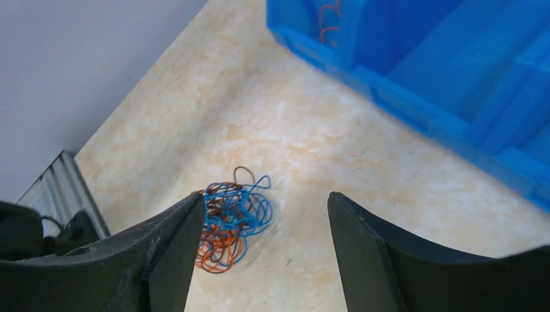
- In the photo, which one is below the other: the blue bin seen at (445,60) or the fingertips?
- The fingertips appear below the blue bin seen at (445,60) in the photo.
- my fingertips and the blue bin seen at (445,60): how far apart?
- About 284 millimetres from the blue bin seen at (445,60).
